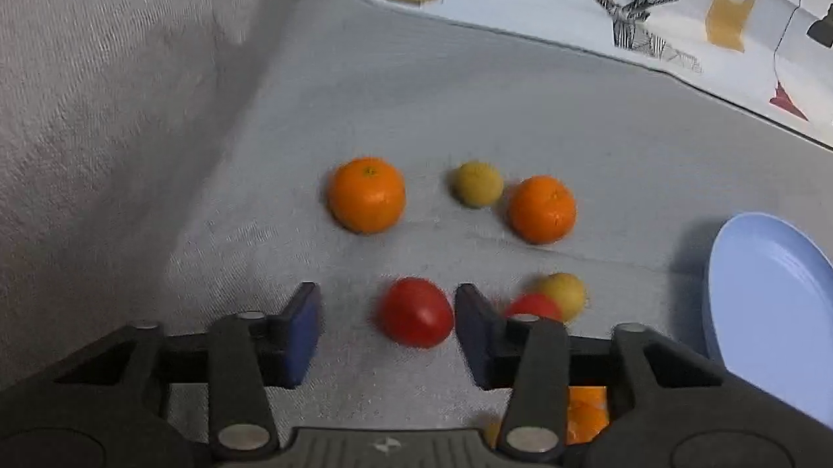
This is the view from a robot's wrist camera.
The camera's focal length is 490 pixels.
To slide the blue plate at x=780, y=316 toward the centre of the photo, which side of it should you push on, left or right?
right
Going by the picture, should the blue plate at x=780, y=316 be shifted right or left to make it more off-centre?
right
